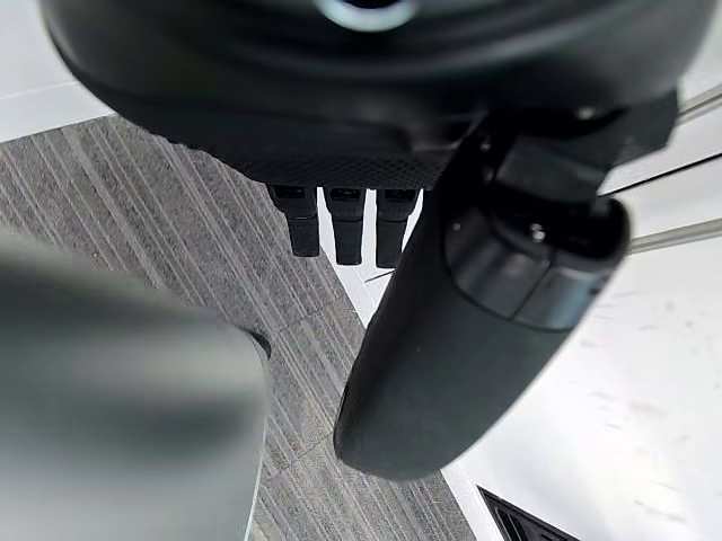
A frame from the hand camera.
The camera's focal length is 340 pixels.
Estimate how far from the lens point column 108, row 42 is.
0.040 meters

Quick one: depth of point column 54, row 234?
0.485 meters

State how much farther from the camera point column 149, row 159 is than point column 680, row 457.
0.285 meters

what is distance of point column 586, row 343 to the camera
0.284 meters

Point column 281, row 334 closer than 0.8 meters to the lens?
Yes

